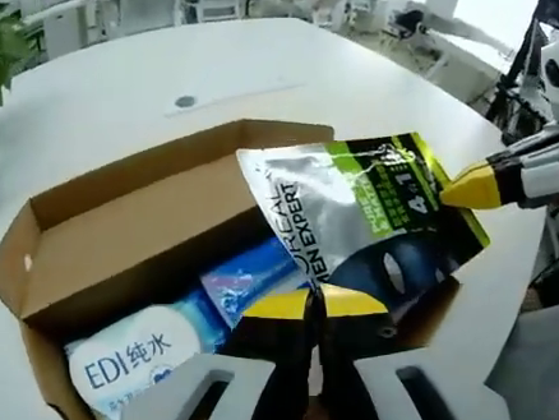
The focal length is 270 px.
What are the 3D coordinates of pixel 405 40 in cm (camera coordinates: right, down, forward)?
(212.9, -287.7, 361.4)

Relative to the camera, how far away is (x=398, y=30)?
3587 mm

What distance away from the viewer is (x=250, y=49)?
64.3cm

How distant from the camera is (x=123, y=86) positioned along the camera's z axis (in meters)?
0.464

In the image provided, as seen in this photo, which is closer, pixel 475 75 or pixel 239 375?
pixel 239 375

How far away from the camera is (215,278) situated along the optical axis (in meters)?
0.199

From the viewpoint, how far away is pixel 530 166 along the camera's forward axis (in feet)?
0.374

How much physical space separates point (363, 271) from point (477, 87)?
8.677 ft

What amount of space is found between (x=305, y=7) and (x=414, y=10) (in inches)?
94.08

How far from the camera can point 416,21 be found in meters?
3.273

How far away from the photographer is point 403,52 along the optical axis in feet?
11.318

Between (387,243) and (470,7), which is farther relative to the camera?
(470,7)

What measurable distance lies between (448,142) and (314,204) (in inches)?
18.20

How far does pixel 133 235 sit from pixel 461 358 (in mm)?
331

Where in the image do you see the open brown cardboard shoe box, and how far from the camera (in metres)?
(130, 227), 0.208 metres

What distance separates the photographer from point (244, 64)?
1.863 feet

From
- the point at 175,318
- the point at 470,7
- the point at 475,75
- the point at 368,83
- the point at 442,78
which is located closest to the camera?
the point at 175,318

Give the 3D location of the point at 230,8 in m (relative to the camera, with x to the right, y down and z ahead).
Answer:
(-0.581, -2.065, 2.230)
